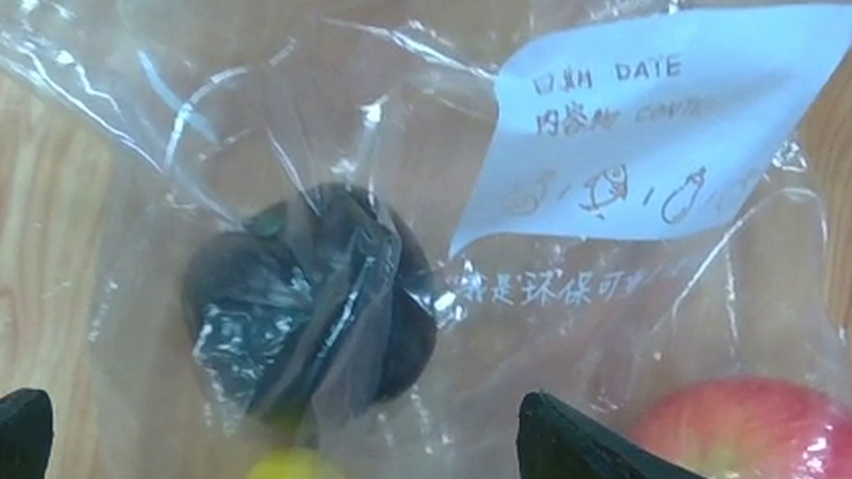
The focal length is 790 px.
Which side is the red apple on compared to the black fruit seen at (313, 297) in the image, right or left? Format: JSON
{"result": "right"}

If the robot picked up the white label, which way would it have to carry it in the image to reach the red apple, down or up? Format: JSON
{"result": "down"}

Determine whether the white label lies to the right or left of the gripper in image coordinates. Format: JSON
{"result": "right"}

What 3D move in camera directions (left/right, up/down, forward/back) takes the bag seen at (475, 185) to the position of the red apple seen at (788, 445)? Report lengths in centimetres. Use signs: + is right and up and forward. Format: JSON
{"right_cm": 8.7, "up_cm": -6.0, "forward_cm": 3.4}

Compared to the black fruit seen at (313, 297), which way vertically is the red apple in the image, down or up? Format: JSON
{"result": "down"}

